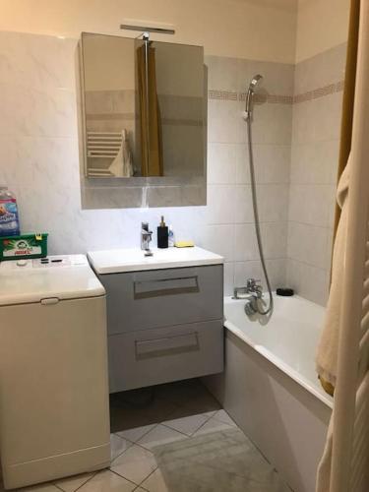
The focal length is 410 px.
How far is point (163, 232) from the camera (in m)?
2.314
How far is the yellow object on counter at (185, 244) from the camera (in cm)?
236.1
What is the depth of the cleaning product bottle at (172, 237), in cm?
238.1
